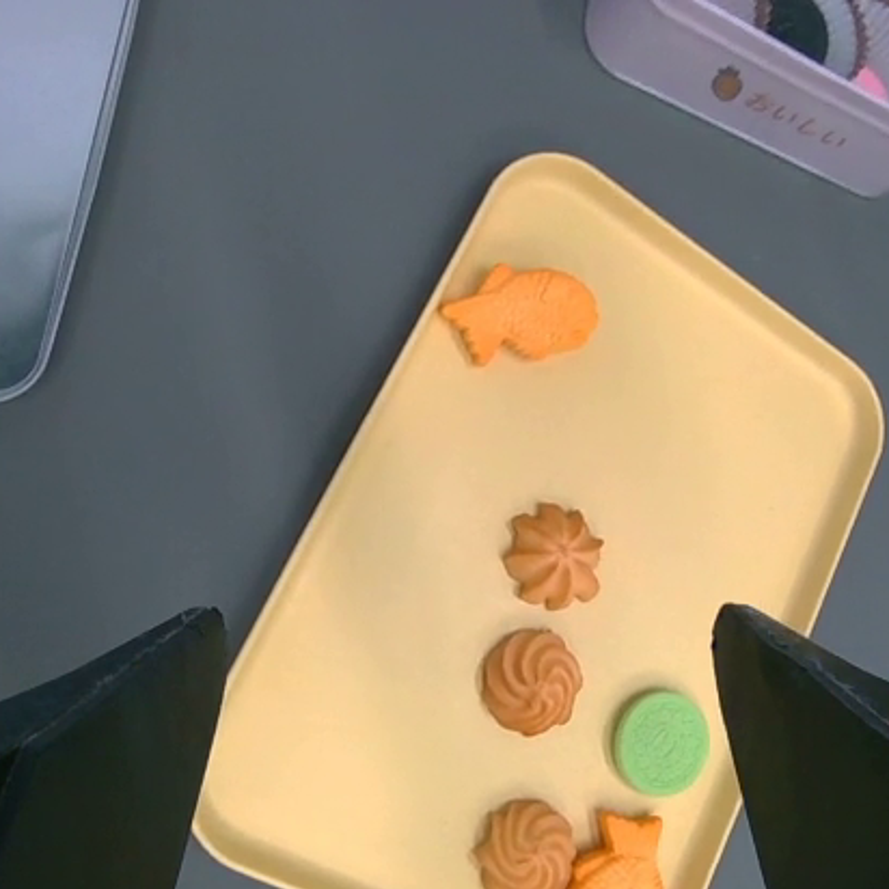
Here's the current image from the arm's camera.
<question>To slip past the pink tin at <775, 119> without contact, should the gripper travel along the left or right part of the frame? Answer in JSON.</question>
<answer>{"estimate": "left"}</answer>
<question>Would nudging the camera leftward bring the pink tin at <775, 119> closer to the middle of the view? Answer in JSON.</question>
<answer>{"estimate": "no"}</answer>
